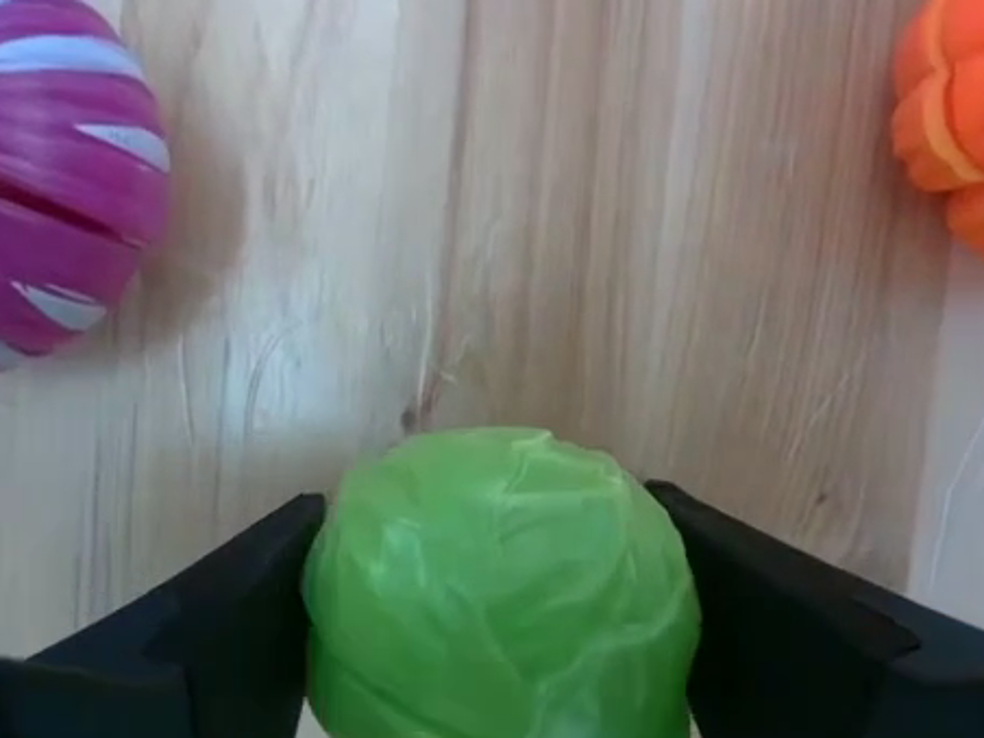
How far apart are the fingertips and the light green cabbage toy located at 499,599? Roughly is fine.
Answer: 4cm.
